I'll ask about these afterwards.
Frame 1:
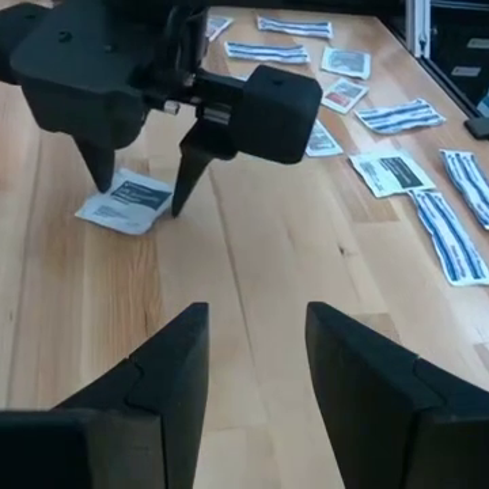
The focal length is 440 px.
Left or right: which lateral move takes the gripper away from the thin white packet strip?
Right.
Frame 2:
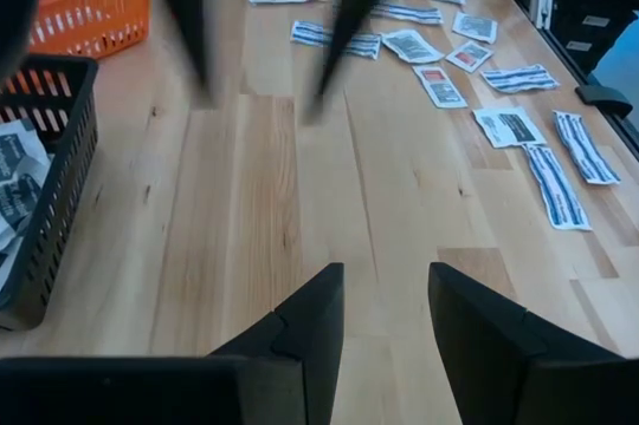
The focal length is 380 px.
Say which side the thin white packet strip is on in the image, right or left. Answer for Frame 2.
Right.
